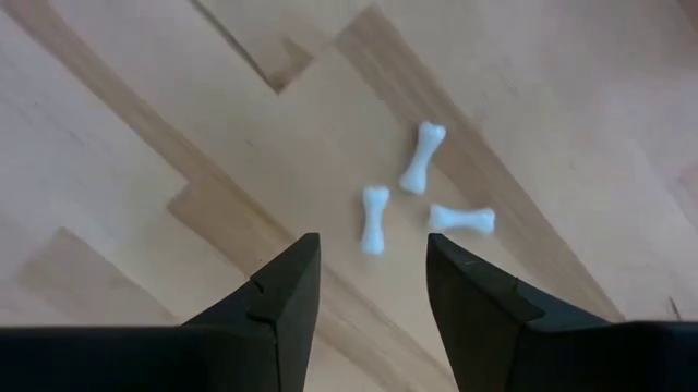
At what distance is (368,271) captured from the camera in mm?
137

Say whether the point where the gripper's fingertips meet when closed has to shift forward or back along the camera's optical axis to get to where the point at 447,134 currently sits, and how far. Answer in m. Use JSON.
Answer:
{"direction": "forward", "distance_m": 0.018}

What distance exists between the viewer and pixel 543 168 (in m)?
0.13

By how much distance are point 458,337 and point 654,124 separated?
0.12m

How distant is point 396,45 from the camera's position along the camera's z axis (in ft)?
0.39

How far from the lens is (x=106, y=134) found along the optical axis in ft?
0.39

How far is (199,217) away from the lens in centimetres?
12.7

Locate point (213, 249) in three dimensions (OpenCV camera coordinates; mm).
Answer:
(-49, 21, 131)

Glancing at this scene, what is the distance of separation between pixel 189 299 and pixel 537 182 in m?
0.14

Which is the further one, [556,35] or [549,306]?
[556,35]

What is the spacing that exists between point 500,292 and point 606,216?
0.10 meters

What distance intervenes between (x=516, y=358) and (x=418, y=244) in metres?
0.07

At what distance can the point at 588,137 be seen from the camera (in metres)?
0.13

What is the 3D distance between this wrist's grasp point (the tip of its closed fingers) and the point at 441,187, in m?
0.04

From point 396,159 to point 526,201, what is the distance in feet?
0.18

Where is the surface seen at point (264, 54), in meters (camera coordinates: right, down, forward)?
(-0.027, -0.046, 0.116)

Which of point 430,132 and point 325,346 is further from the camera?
point 325,346

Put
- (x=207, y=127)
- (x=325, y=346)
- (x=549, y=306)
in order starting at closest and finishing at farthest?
(x=549, y=306)
(x=207, y=127)
(x=325, y=346)

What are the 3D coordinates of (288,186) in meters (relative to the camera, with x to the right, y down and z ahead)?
(-0.020, -0.002, 0.127)

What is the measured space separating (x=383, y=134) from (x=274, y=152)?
0.04 m

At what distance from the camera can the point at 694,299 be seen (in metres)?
0.15

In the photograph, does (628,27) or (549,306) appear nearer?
(549,306)

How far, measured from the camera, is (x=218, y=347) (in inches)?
1.42

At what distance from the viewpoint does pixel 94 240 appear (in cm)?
12.6

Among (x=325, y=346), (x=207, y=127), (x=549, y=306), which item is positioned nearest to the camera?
(x=549, y=306)

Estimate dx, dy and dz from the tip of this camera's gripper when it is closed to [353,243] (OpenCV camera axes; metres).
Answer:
(-0.007, 0.000, 0.025)

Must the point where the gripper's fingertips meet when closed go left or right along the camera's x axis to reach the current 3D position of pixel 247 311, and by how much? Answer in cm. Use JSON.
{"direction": "left", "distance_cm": 2.7}
